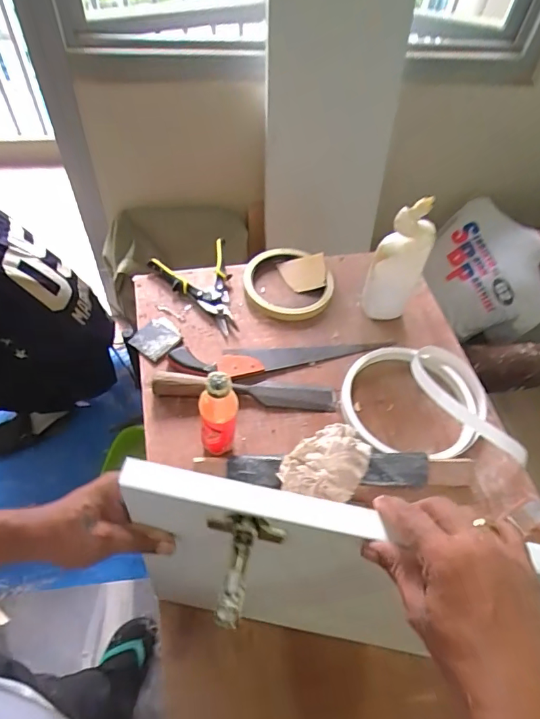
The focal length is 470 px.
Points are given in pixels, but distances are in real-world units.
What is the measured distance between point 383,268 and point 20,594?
1.273 metres

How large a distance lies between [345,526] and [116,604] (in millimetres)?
1177

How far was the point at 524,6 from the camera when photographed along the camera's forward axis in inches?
44.54

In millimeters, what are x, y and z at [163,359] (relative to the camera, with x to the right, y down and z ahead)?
(-187, -1, 838)

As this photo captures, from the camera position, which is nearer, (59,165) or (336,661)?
(336,661)

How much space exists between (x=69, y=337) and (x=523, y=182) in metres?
1.424

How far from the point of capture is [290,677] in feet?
1.968

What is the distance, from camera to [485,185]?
146.1cm

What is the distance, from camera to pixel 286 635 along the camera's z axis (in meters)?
0.623

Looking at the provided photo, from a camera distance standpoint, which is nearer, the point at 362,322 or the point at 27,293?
the point at 362,322

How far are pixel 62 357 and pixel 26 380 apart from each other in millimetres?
130

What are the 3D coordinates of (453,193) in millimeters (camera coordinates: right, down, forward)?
(579, -523, 1497)

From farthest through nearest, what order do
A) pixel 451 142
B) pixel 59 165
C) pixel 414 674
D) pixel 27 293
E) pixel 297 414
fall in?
pixel 59 165, pixel 451 142, pixel 27 293, pixel 297 414, pixel 414 674

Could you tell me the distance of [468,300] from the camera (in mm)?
1397

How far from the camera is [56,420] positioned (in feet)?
4.866

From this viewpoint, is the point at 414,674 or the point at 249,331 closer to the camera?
the point at 414,674

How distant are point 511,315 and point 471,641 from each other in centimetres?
130.8

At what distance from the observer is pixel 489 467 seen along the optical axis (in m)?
0.781

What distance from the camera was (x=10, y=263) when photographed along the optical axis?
46.07 inches

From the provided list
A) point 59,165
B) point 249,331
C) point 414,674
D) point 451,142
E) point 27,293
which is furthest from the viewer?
point 59,165

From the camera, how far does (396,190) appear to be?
4.860 ft

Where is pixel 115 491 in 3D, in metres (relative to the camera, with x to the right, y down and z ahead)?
(-0.135, 0.116, 0.417)

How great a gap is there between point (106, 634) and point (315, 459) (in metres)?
0.939
